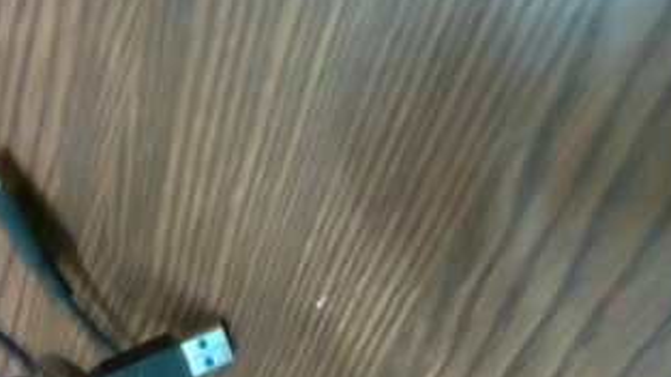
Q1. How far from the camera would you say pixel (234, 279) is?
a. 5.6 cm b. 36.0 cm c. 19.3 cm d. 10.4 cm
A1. c.

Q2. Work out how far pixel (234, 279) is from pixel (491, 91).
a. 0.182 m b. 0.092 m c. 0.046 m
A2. b.

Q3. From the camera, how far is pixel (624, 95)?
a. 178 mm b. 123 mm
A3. b.

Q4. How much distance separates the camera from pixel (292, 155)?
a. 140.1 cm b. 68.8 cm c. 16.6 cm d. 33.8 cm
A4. c.

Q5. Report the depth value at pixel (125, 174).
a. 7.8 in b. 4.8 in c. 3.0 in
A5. a.

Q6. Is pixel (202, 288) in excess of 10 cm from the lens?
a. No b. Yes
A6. b.

